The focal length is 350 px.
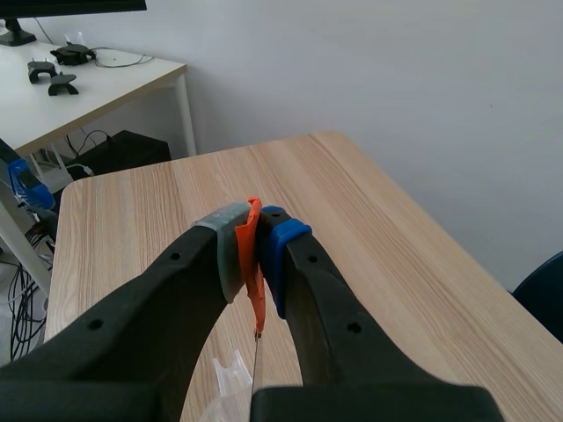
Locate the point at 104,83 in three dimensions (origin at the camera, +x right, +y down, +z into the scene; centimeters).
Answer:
(-54.1, -37.3, 100.7)

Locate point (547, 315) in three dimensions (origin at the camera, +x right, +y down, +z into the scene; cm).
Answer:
(39.9, 16.2, 51.9)

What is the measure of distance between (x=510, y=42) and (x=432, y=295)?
63.7 cm

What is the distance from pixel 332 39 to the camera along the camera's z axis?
2.982ft

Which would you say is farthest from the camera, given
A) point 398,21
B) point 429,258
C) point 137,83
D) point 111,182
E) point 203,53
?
point 203,53

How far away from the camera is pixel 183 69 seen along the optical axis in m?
1.130

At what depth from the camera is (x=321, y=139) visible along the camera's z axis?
2.599ft

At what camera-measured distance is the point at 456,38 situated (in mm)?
794

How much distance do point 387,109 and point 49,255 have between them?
118.8 cm

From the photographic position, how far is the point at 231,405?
33.3 centimetres

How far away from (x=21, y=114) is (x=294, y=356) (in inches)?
35.81

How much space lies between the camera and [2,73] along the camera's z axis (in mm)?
1051

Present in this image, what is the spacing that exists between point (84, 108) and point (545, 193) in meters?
1.249

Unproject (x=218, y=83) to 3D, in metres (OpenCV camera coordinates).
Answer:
(-0.228, -0.418, 1.144)

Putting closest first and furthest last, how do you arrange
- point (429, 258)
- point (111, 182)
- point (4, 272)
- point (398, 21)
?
point (429, 258) < point (111, 182) < point (398, 21) < point (4, 272)

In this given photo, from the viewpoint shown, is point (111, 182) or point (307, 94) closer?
point (111, 182)

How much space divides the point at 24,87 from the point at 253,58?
26.34 inches

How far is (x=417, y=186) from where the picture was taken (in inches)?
42.57

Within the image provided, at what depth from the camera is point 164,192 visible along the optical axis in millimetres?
640

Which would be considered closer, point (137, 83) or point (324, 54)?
point (324, 54)

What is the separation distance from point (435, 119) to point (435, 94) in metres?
0.068

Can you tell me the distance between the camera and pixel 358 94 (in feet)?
3.198

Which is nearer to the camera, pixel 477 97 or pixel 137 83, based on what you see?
pixel 477 97
